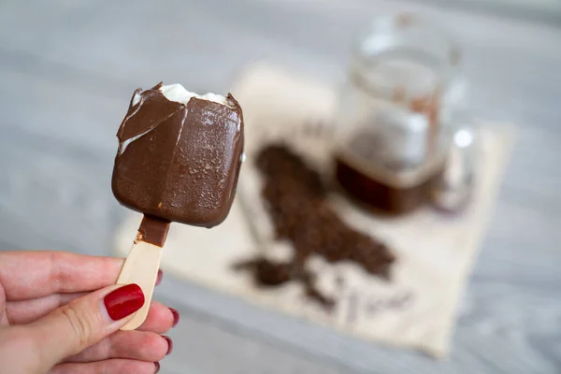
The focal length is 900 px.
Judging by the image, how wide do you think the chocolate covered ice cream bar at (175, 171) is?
51 millimetres

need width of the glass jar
70 millimetres

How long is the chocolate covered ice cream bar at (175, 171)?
101 millimetres

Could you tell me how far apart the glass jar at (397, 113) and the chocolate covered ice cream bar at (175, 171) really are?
198 millimetres

